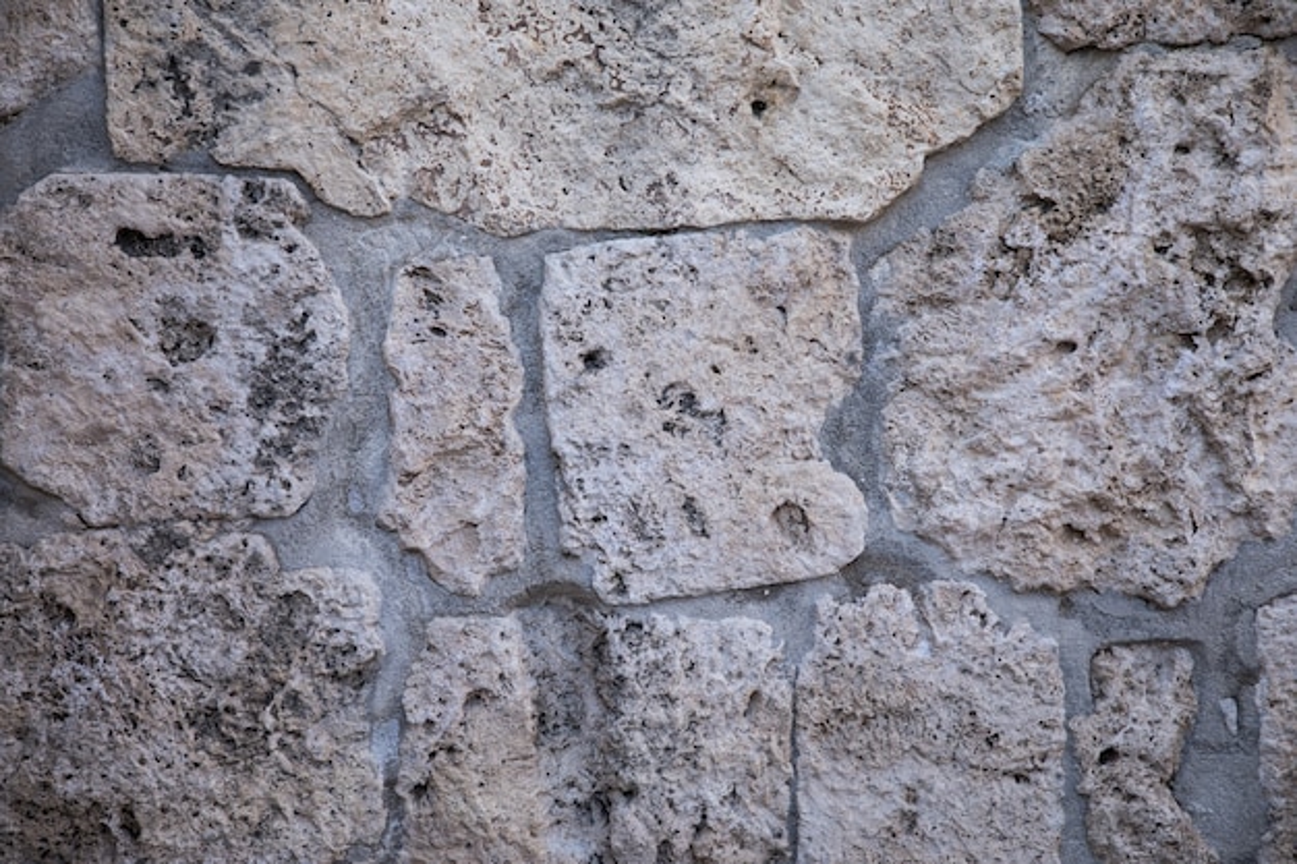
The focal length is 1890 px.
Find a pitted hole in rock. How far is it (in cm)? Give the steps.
Position in the image: (158, 245)
Opposite edges: (114, 241), (206, 249)
Size in pixels = sqrt((206 - 114)**2 + (249 - 241)**2) = 92 px
True size ~ 5.8 cm
Distance = focal length * true size / size in pixels = 1890 * 5.8 / 92 = 119.2 cm
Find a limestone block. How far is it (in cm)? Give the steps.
Position in the image: (703, 409)
Opposite edges: (695, 235), (707, 591)
Size in pixels = sqrt((707 - 695)**2 + (591 - 235)**2) = 356 px
True size ~ 23.6 cm
Distance = focal length * true size / size in pixels = 1890 * 23.6 / 356 = 125.3 cm
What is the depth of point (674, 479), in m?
1.246
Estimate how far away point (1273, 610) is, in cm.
126.6
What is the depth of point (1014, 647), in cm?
126.9
